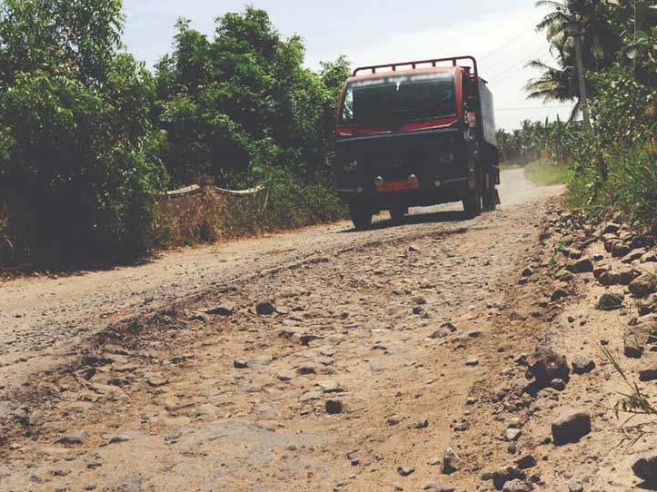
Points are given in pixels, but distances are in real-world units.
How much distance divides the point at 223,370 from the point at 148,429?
101 centimetres

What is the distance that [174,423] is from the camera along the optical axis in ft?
13.5

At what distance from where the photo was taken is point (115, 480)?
342cm

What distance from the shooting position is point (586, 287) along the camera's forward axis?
4.91 meters

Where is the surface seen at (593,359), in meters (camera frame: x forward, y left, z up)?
(3.54, -1.16, -0.49)

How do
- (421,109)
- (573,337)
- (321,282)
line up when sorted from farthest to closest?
(421,109)
(321,282)
(573,337)

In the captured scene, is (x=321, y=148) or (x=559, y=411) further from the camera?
(x=321, y=148)

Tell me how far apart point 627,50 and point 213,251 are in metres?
8.58

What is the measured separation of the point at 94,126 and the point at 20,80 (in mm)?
1101

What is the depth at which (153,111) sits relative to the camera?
20.3 m

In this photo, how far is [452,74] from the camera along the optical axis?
12326 mm

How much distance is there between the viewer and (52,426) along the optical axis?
13.6 feet

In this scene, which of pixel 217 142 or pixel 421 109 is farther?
pixel 217 142

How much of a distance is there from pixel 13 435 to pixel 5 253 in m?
6.48

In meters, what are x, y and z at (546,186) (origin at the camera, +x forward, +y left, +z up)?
(27.03, -7.26, 1.98)

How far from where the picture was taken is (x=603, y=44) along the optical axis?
42.7 meters

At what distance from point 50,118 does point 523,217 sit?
6240 millimetres

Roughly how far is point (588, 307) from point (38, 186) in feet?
27.5

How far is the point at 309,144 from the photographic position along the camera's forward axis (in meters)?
20.3

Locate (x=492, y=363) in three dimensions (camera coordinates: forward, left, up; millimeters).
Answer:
(4293, -869, -622)

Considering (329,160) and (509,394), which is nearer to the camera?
(509,394)

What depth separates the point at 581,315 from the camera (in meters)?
4.24

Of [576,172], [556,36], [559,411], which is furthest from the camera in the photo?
[556,36]
